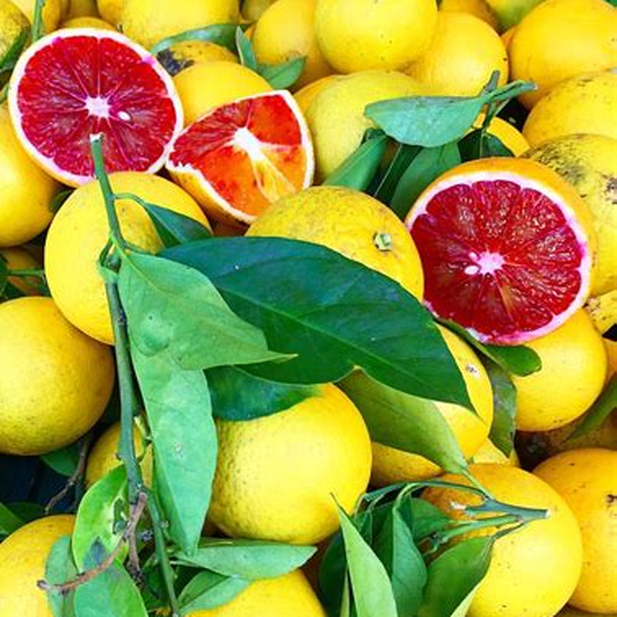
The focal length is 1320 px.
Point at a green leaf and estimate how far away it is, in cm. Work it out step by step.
Location: (328, 315)
Edges: (175, 247), (462, 381)
Size in pixels = sqrt((462 - 175)^2 + (381 - 247)^2) = 317 px
Actual size: about 10.2 cm
Depth = focal length * actual size / size in pixels = 1320 * 10.2 / 317 = 42.5 cm
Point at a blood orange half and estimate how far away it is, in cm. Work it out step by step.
Location: (503, 248)
Edges: (448, 172), (559, 324)
Size in pixels = sqrt((559 - 448)^2 + (324 - 172)^2) = 188 px
Actual size: about 7.6 cm
Depth = focal length * actual size / size in pixels = 1320 * 7.6 / 188 = 53.4 cm
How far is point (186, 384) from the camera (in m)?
0.432
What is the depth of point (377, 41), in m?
0.631
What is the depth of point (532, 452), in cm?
63.5
